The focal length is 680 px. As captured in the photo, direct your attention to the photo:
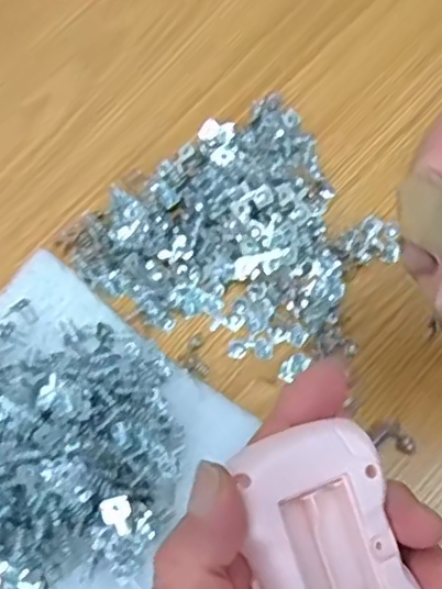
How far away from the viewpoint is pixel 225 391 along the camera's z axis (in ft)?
1.017

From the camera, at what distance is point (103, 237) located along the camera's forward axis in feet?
1.131

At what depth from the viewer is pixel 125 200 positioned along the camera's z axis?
355mm

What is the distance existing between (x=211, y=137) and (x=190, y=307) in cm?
8.8

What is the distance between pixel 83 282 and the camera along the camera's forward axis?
13.40 inches

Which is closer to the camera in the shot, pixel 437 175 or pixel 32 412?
pixel 437 175

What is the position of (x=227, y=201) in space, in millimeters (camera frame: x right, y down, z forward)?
(4, -41, 333)

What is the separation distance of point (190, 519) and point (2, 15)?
34.4 cm

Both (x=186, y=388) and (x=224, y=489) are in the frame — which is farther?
(x=186, y=388)

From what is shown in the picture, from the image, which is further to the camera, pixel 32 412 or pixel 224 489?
pixel 32 412

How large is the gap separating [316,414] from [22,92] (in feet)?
0.877

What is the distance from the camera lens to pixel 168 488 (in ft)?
0.945

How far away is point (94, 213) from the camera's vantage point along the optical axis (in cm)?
35.7

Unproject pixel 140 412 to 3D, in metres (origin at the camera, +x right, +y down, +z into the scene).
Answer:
(-0.035, 0.052, 0.295)

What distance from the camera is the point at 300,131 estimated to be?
360 mm

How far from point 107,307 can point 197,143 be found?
9.4 centimetres

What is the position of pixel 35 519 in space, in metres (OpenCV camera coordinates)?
(-0.074, 0.090, 0.269)

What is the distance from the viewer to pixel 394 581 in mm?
198

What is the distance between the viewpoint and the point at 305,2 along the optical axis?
0.397m

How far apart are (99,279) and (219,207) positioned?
67 mm
